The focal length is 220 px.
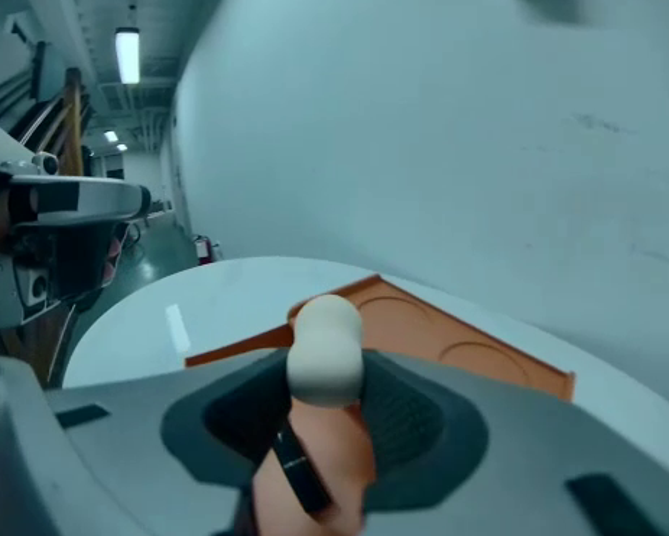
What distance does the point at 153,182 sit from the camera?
3.069 meters

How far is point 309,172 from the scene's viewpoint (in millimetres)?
567

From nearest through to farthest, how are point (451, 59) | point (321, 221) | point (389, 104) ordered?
point (451, 59), point (389, 104), point (321, 221)

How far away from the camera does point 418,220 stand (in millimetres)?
393

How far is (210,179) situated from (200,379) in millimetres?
1628

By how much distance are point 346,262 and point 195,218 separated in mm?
2061

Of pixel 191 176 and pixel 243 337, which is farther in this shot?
pixel 191 176

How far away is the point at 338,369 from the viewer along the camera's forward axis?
101mm

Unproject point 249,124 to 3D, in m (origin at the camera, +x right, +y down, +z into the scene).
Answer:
(-0.349, -0.575, 0.735)

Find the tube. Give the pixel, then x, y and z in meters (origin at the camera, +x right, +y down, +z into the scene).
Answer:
[327, 351], at (-0.003, 0.040, 0.103)

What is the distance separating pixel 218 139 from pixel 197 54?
105.3 cm

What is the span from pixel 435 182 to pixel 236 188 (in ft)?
3.149

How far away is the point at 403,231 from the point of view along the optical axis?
423 mm

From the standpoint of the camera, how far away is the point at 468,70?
228 mm

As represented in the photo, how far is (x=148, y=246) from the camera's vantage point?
2.389m

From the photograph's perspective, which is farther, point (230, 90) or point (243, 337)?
point (230, 90)

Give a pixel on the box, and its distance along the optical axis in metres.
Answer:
(442,337), 0.199 metres

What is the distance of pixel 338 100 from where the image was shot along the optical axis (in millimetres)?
419

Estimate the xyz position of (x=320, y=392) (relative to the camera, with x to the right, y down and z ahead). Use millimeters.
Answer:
(-7, 60, 99)
